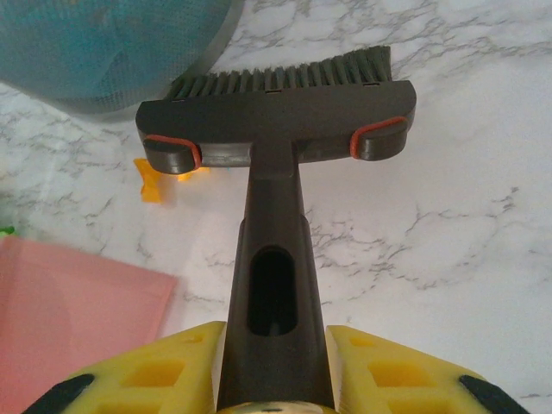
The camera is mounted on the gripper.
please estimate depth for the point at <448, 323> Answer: 0.189 m
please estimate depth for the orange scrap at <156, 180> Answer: 0.242 m
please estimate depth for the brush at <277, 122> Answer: 0.154 m
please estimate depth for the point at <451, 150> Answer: 0.206 m
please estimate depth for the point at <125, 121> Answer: 0.271 m
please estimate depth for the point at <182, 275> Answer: 0.235 m
